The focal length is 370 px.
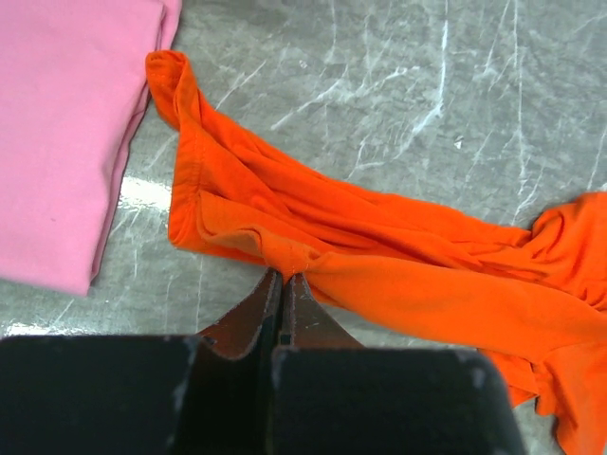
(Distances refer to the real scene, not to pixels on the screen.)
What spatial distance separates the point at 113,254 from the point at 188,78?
137 millimetres

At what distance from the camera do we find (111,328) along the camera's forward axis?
0.262m

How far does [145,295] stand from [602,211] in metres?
0.473

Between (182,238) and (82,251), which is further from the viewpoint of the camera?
(182,238)

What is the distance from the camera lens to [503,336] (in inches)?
13.96

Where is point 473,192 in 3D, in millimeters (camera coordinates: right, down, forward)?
(177, -38, 382)

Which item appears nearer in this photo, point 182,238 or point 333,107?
point 182,238

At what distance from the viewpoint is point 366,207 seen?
319mm

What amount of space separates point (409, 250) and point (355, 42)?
0.197 metres

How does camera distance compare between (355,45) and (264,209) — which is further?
(355,45)

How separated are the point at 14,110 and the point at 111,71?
0.062 meters

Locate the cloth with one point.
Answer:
(379, 255)

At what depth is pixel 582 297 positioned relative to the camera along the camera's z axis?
0.405 m

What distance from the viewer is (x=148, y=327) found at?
0.271 m

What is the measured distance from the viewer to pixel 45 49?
0.766 feet

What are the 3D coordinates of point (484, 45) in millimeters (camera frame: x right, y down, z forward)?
(196, -198, 395)

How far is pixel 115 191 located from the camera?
26.0 cm

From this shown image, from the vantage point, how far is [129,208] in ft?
0.883
